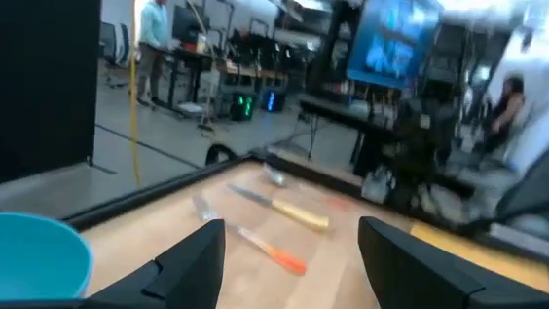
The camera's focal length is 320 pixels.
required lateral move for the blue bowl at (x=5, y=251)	left
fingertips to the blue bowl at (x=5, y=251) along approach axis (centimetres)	13.2
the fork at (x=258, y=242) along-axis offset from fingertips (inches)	12.0
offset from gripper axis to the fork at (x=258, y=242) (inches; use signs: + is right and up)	[-0.6, -7.8]
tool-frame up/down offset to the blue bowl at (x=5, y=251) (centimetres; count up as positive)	-10.0
